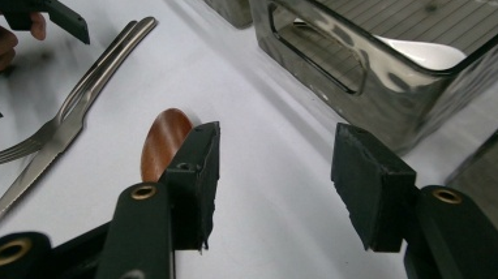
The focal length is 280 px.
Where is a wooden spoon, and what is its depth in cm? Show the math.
Location: (171, 127)
Opposite edges: (141, 175), (181, 111)
Apparent span = sqrt((181 - 141)**2 + (175 - 111)**2) = 75 px
Physical span ~ 5.1 cm
Distance from the camera = focal length * physical span / apparent span = 280 * 5.1 / 75 = 19.0 cm
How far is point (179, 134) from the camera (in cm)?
18.9
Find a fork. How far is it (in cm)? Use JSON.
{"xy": [30, 145], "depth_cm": 23.1}
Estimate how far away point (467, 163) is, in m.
0.131
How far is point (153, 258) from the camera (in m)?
0.049
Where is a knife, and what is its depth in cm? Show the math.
Location: (71, 127)
Opposite edges: (2, 213), (154, 19)
Apparent span = sqrt((154 - 2)**2 + (213 - 19)**2) = 246 px
Physical span ~ 21.4 cm
Distance from the camera = focal length * physical span / apparent span = 280 * 21.4 / 246 = 24.4 cm
